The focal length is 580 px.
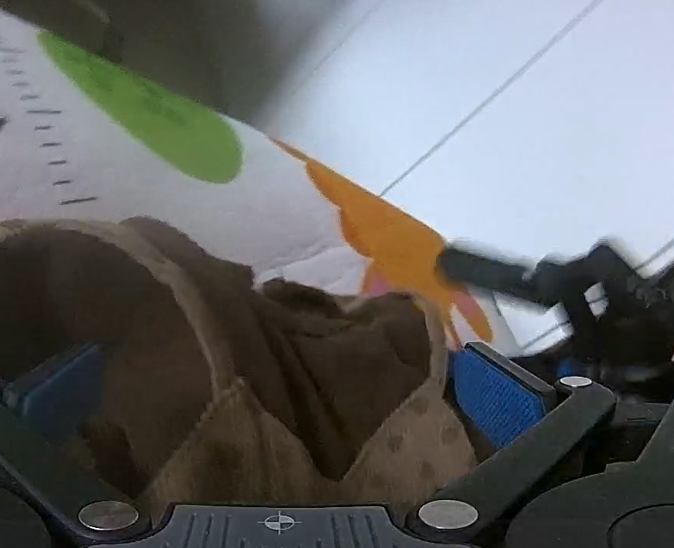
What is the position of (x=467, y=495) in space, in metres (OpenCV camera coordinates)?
(0.017, 0.029, 0.069)

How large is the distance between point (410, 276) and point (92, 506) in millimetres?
360

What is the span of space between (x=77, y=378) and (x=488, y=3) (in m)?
0.98

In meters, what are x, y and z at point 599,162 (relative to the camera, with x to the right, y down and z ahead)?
(0.379, -0.149, 0.754)

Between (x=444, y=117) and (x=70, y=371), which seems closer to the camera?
(x=70, y=371)

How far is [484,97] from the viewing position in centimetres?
89.5

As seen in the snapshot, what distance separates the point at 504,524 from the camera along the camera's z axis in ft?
0.22

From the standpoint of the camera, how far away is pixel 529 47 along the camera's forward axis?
33.15 inches

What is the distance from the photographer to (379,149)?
1.03 m

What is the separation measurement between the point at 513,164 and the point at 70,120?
73.4 centimetres

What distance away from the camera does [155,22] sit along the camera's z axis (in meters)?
1.37

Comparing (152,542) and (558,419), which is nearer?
(152,542)

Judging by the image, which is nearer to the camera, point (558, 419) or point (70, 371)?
point (558, 419)

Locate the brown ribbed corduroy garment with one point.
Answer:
(192, 340)

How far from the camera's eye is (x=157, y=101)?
30.3 centimetres

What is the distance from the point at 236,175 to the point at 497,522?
278mm

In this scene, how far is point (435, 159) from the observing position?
3.116 ft

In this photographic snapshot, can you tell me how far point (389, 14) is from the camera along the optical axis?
105.7cm
